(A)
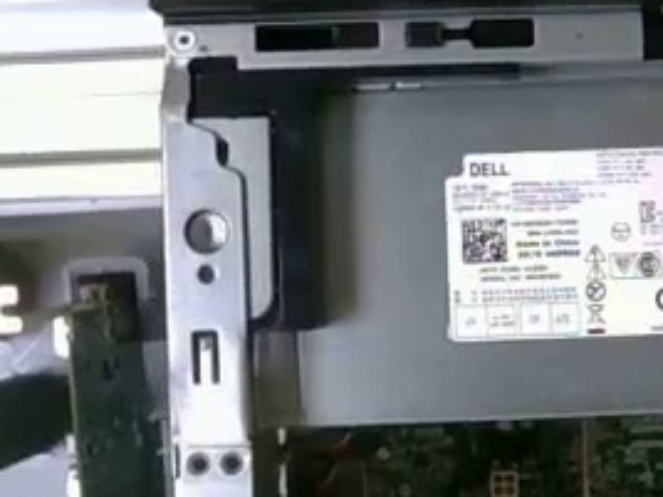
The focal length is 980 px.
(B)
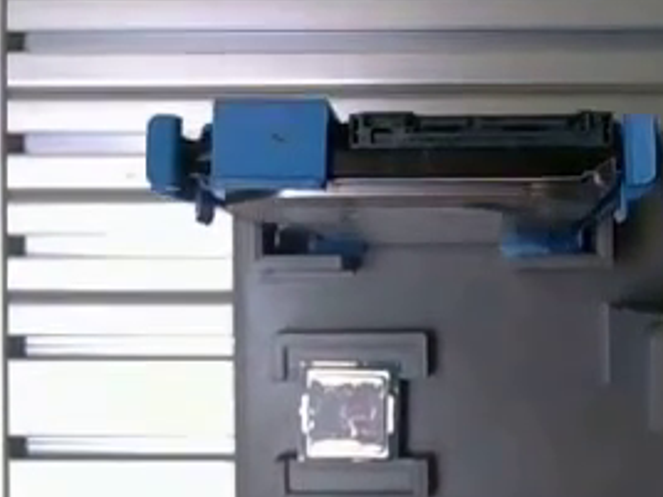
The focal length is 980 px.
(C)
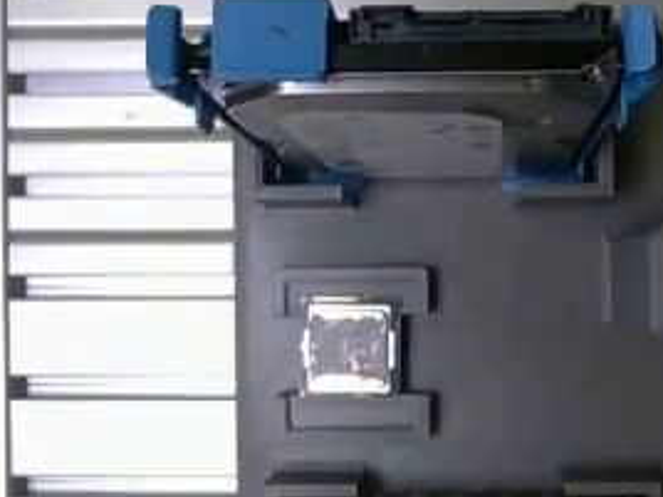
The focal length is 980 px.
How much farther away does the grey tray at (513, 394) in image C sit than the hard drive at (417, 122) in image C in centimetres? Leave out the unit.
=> 10.1
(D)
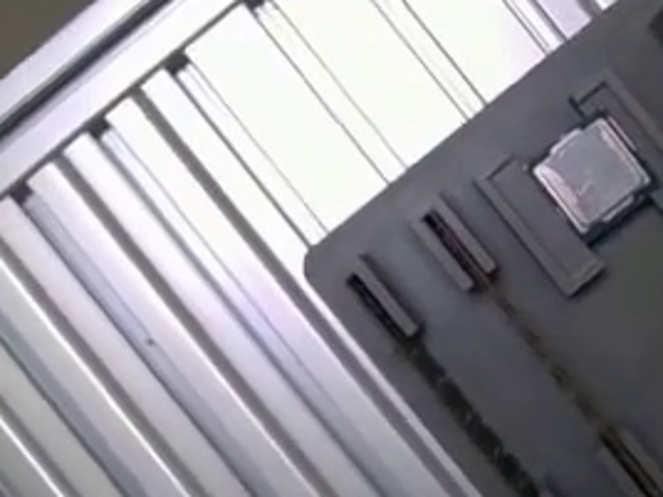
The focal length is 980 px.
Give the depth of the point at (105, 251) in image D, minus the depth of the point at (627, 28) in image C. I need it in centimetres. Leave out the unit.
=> 18.4
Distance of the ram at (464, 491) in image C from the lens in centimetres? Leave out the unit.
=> 36.6
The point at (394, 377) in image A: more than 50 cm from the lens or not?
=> no
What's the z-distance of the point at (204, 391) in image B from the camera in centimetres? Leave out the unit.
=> 38.8
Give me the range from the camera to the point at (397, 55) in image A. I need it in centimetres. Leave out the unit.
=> 21.4
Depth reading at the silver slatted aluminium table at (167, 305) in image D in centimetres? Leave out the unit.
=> 39.1
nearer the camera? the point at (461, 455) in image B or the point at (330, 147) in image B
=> point at (330, 147) in image B
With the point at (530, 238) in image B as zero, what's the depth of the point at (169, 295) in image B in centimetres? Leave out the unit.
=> 5.4
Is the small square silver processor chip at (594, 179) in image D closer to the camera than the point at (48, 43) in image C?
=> yes
